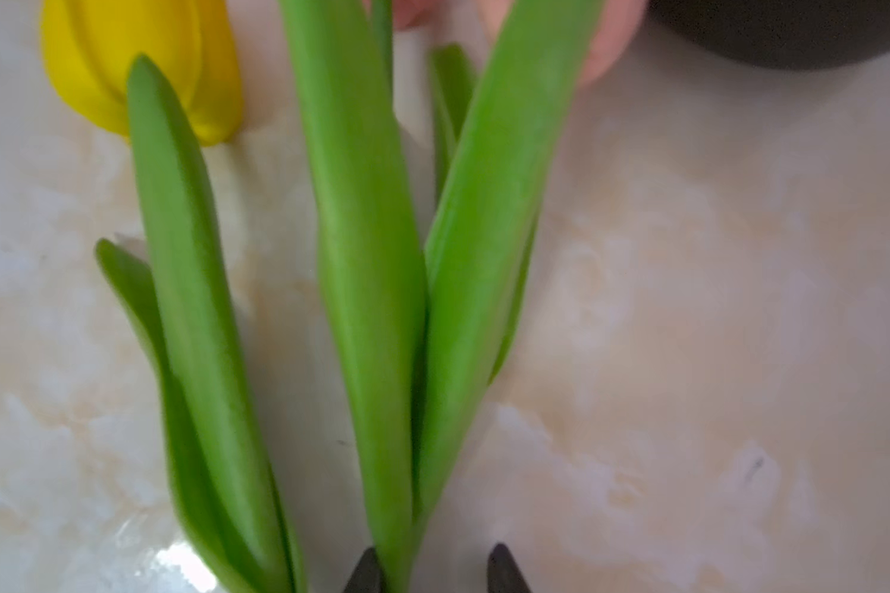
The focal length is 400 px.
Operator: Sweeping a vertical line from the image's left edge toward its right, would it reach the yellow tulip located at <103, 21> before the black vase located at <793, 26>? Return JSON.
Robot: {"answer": "yes"}
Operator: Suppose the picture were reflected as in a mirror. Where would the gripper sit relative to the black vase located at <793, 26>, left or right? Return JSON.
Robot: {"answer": "right"}
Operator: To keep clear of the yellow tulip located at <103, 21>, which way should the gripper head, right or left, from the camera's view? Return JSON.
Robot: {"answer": "right"}
